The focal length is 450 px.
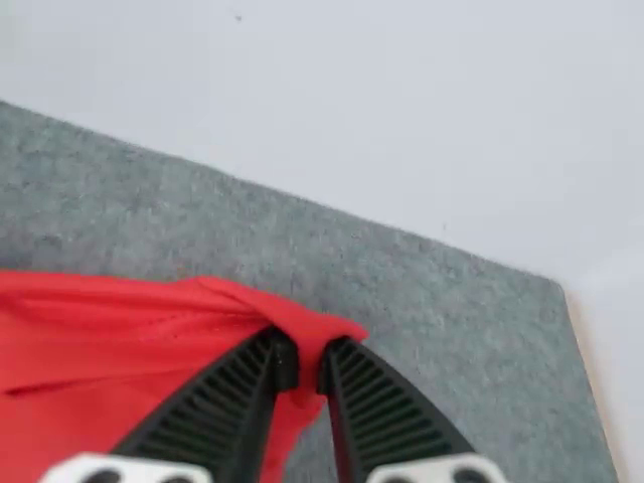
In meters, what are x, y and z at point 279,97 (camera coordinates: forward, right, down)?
(0.297, -0.033, -0.095)

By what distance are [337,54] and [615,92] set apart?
0.577ft

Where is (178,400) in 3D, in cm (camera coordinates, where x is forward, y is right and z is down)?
(9.1, -3.0, 3.2)

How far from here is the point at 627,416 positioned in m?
0.399

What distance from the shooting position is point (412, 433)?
0.086 meters

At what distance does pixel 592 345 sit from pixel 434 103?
0.296m

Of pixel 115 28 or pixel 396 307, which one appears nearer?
pixel 115 28

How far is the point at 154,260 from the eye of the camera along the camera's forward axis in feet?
0.984

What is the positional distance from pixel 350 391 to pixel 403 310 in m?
0.278

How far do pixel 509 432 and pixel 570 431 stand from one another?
0.070 metres

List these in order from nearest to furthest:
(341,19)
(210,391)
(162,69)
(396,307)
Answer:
(210,391)
(341,19)
(162,69)
(396,307)

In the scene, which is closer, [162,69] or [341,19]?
[341,19]

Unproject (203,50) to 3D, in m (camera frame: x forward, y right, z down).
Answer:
(0.271, -0.075, -0.114)

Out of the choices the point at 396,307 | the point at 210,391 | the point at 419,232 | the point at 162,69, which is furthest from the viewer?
the point at 419,232

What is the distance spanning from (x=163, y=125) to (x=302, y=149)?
9.9 cm

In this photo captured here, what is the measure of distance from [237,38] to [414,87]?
11.1cm

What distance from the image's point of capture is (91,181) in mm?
307

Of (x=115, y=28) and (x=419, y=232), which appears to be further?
(x=419, y=232)

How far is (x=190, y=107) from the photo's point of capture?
30.7 cm

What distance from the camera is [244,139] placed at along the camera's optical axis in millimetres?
330

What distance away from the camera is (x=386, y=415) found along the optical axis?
0.091 metres

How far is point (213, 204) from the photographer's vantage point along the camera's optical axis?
34.0 cm

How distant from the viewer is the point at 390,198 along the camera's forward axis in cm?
38.0
